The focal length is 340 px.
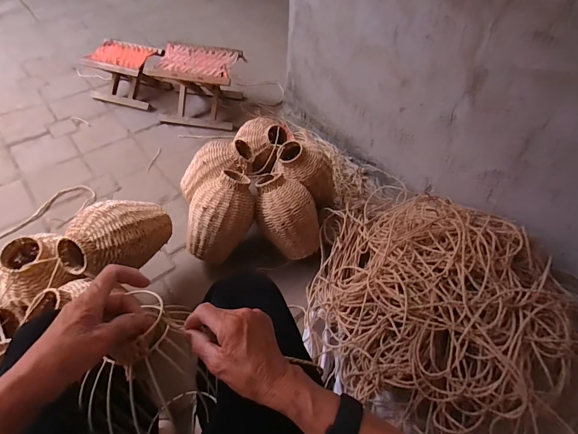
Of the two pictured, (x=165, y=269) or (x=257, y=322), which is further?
(x=165, y=269)

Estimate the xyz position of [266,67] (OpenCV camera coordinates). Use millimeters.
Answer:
(-153, -1016, 2279)

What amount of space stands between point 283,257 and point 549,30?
85.0 cm

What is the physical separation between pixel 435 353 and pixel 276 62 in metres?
2.231

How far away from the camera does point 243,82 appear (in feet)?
5.780

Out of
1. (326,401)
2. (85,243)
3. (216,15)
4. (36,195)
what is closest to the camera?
(326,401)

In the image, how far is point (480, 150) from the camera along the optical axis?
0.976 m

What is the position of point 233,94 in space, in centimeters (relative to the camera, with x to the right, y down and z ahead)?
(-26.7, -59.1, 162.0)

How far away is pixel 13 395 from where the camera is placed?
255 mm

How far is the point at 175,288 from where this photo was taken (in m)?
0.981

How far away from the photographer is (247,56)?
220.9 cm

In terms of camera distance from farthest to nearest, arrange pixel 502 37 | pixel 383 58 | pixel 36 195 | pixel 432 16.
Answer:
pixel 36 195 > pixel 383 58 > pixel 432 16 > pixel 502 37

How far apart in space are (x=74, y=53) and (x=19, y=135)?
673mm

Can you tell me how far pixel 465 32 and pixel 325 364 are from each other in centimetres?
92.2

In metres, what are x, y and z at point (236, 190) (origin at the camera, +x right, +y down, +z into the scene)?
(-0.140, -0.071, 0.905)

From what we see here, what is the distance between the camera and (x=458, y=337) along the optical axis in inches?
29.06

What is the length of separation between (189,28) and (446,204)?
1956 millimetres

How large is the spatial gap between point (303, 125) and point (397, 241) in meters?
0.823

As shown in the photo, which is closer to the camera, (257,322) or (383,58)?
(257,322)

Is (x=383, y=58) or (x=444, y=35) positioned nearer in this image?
(x=444, y=35)

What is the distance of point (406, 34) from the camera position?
0.952 meters

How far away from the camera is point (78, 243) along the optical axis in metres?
0.686

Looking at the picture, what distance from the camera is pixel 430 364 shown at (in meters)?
0.798
